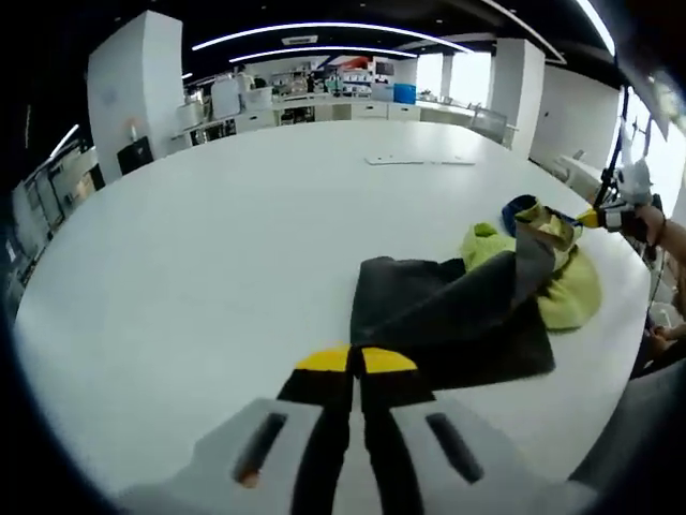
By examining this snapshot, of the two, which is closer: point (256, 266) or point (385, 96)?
point (256, 266)

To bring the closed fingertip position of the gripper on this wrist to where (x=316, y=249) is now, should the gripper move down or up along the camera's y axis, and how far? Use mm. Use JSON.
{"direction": "up", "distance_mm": 54}

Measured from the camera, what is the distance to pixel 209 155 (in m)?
0.593

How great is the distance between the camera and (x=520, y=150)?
313.8 cm

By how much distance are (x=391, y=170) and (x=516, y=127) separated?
4267mm

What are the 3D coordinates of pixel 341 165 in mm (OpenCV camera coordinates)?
(-23, -176, 435)

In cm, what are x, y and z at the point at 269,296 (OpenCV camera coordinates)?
(-7.6, 4.0, 19.4)

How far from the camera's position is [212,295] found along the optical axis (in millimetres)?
190

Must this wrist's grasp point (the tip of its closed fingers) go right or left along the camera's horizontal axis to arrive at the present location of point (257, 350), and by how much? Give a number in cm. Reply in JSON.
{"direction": "left", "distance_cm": 7.1}

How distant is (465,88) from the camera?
394.1cm

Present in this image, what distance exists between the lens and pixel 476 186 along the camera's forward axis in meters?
0.391

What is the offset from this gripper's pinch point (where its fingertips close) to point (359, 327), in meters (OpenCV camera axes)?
(0.007, 0.001, 0.025)

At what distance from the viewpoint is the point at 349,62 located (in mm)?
4549

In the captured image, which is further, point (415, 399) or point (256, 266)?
point (256, 266)

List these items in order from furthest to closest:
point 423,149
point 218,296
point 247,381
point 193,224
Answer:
point 423,149
point 193,224
point 218,296
point 247,381

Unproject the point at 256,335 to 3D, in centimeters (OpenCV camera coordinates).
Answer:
(-7.8, 6.7, 16.3)

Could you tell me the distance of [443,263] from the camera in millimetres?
218

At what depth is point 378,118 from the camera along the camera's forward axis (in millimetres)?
2119

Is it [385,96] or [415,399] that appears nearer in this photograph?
[415,399]

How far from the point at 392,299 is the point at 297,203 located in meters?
0.217

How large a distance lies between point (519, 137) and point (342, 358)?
4767 mm

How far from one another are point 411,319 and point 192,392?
6.96 inches

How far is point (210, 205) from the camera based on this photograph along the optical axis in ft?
1.072

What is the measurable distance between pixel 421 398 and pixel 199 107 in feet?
8.753

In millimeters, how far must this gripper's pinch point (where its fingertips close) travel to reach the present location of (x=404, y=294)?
70

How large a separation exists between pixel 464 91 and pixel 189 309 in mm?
6280

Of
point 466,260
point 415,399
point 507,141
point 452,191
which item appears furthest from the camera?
point 507,141
